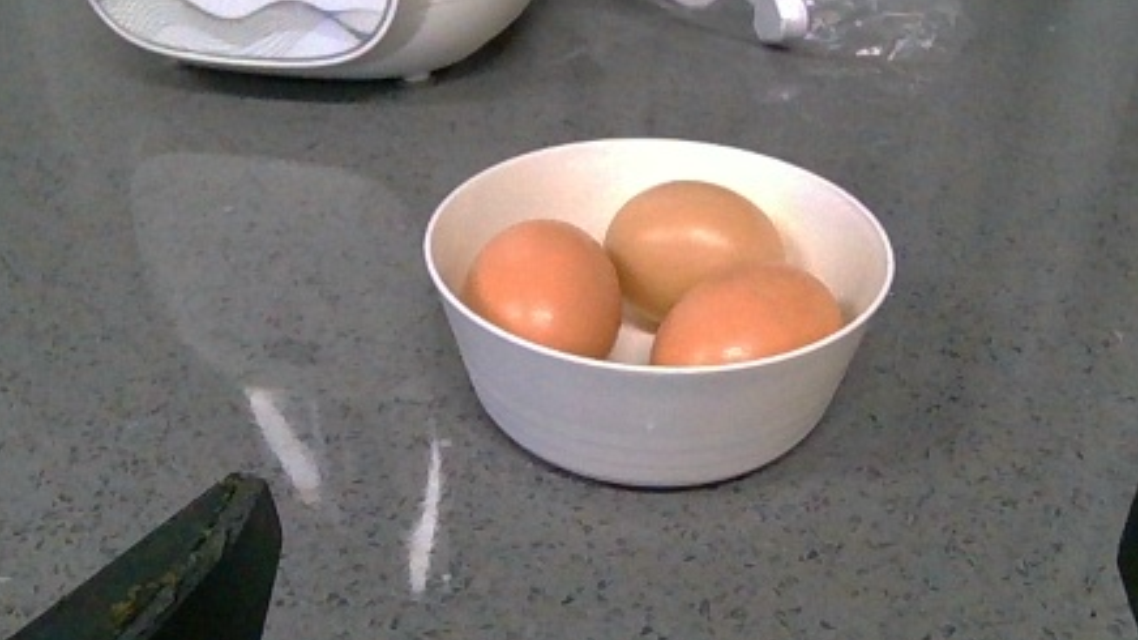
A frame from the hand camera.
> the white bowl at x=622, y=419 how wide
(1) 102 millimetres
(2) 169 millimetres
(1)
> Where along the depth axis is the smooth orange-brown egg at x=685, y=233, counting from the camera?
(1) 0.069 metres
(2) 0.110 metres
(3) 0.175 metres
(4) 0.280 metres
(4)
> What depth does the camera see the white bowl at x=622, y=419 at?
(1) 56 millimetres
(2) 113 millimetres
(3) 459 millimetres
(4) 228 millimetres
(4)
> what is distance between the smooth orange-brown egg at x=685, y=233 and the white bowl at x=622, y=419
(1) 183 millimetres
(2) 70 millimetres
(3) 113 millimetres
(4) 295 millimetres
(2)
